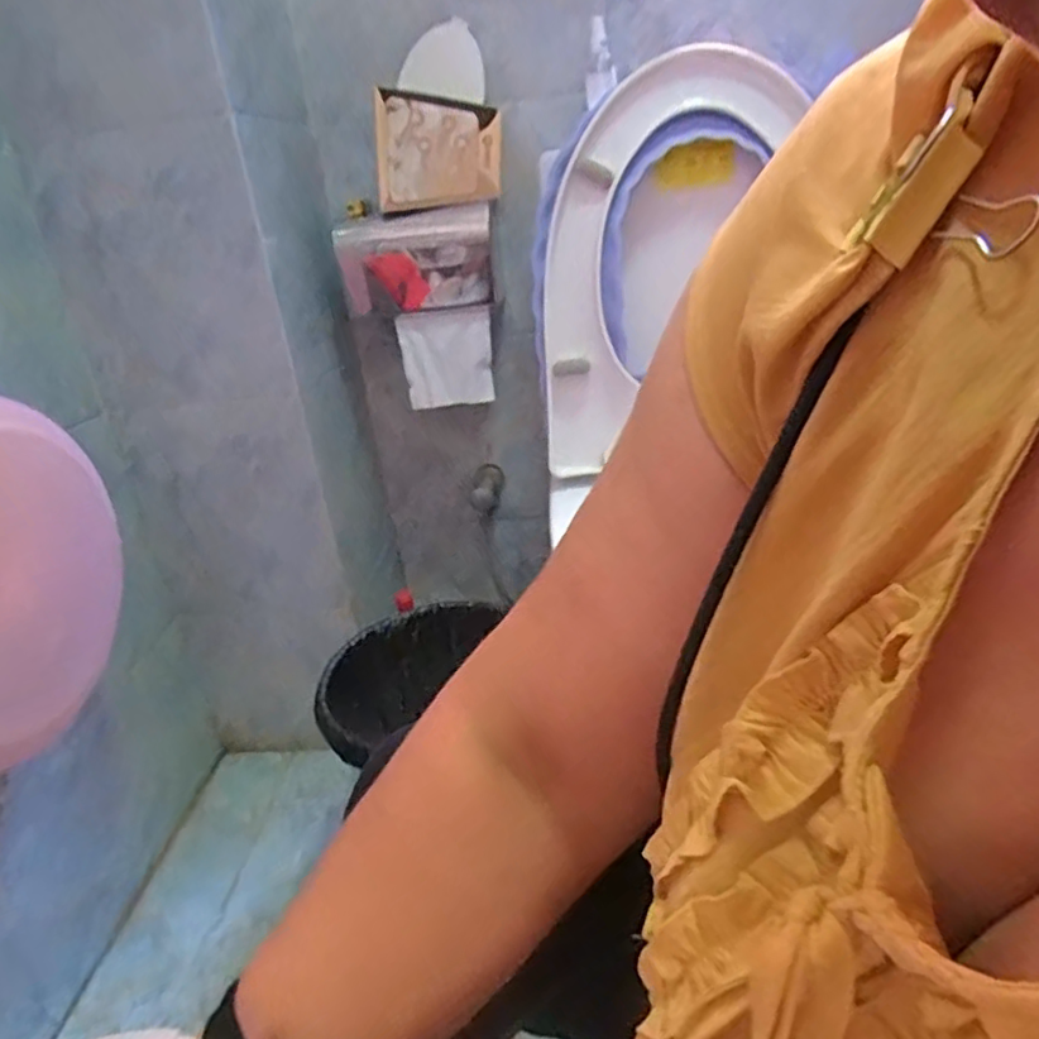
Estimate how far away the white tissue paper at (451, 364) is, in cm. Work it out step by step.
Endpoints: (442, 310), (453, 406)
Physical size ≈ 13.2 cm
Apparent size = √((453 − 442)² + (406 − 310)²) = 97 px
Focal length ≈ 740 px
Depth = focal length × physical size ÷ apparent size = 740 × 13.2 ÷ 97 = 100.7 cm
